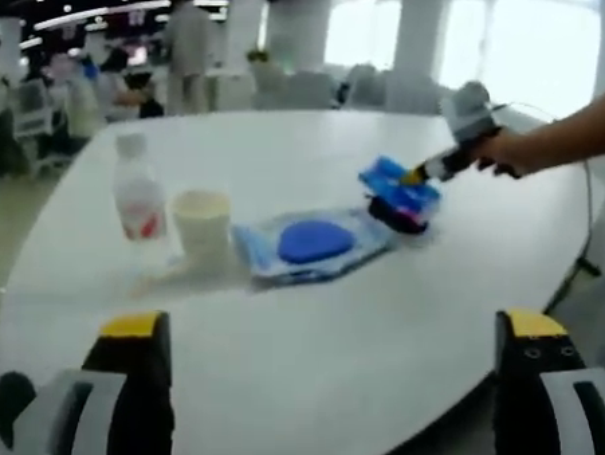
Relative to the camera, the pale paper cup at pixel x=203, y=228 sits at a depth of thirty centimetres.
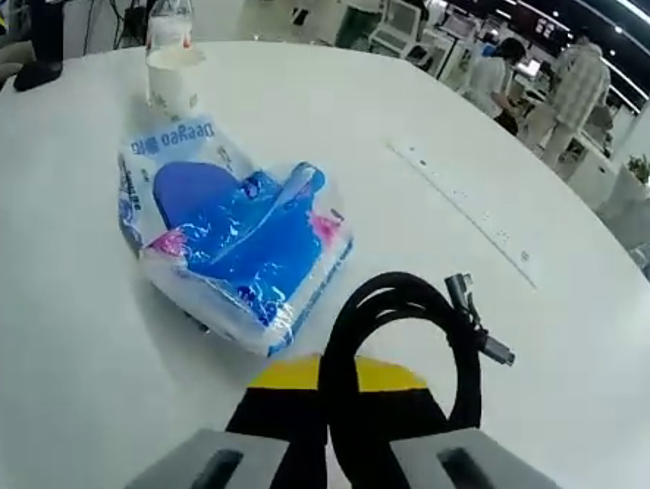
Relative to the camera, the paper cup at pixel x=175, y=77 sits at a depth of twenty-five centimetres.
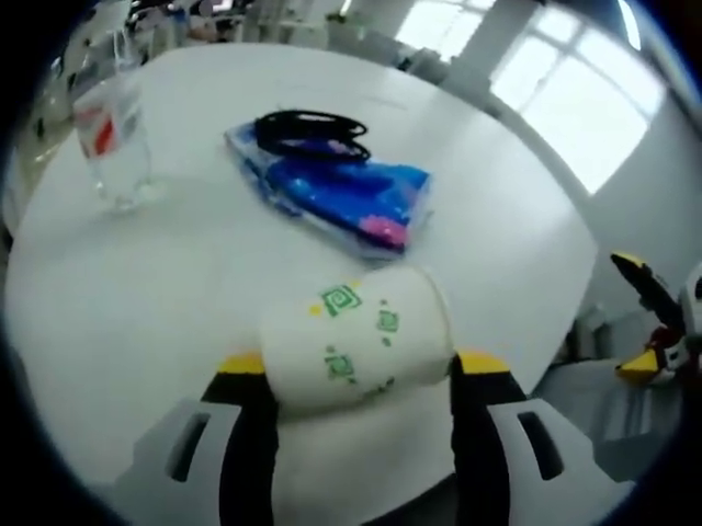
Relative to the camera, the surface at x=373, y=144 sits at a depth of thirty centimetres.
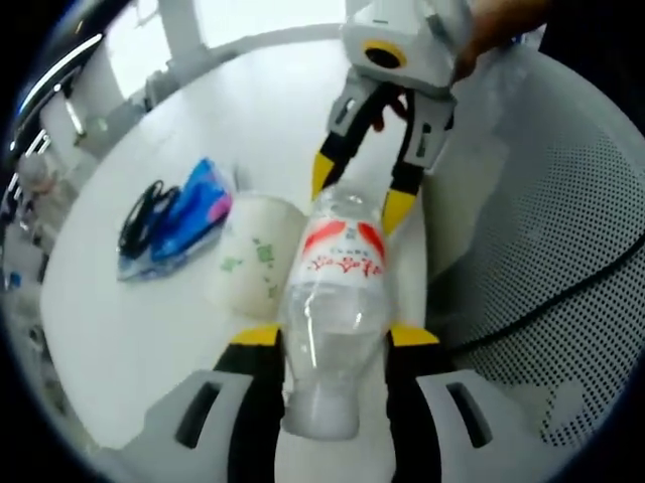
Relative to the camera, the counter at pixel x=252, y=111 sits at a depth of thirty-nine centimetres.
